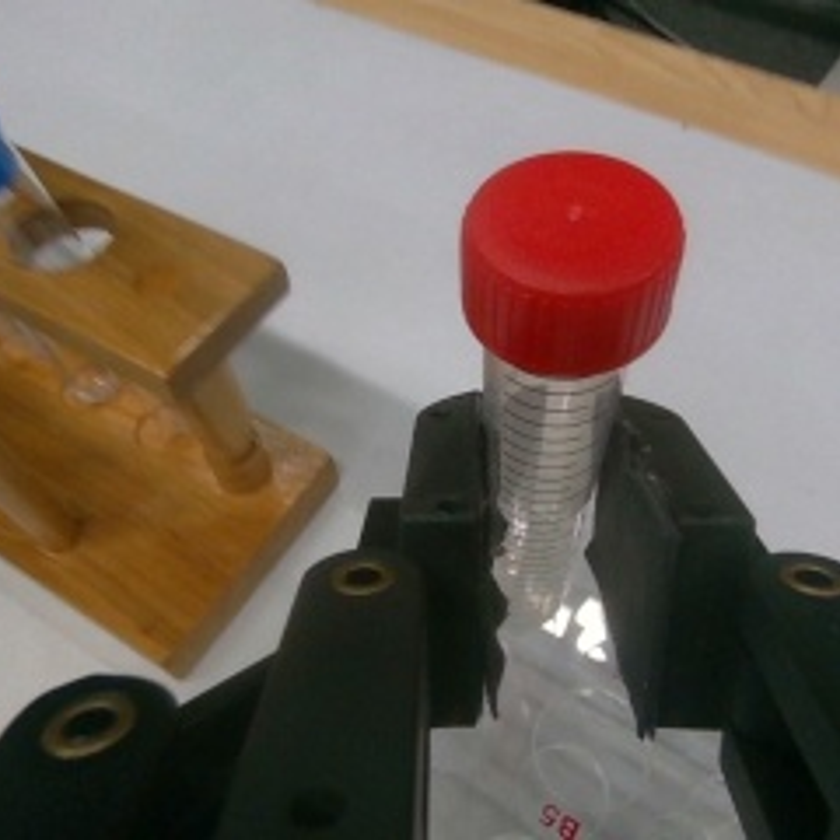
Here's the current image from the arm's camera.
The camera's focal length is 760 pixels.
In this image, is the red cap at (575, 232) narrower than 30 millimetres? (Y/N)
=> Y
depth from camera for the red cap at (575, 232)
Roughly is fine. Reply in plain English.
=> Relative to the camera, the red cap at (575, 232) sits at a depth of 56 millimetres.
